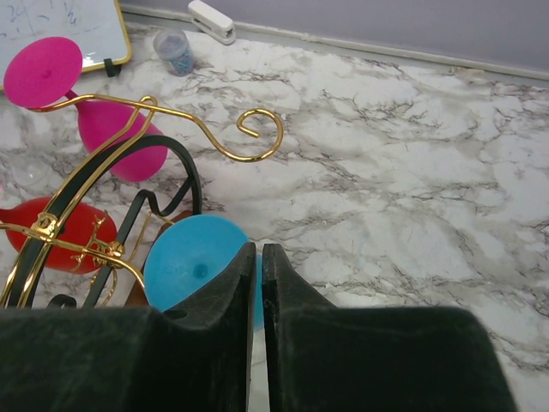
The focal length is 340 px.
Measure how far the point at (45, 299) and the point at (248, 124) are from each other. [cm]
~41.4 cm
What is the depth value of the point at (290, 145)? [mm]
~546 mm
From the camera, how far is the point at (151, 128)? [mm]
~420 mm
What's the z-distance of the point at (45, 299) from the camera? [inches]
~19.9 in
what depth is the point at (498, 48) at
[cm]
~53.8 cm
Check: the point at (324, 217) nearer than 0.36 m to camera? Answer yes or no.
no
